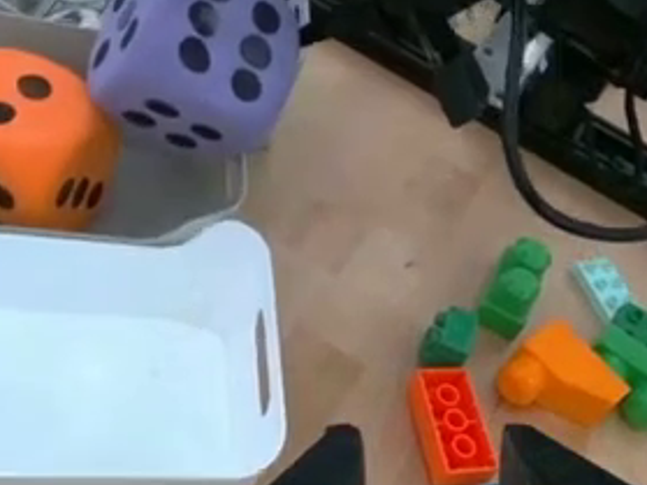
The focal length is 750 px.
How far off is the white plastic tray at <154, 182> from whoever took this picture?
Roughly 46.8 cm from the viewpoint.

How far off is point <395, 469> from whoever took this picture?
Roughly 39.5 cm from the viewpoint.

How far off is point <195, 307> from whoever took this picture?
Roughly 39.7 cm from the viewpoint.

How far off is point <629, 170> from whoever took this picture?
Roughly 61.0 cm from the viewpoint.

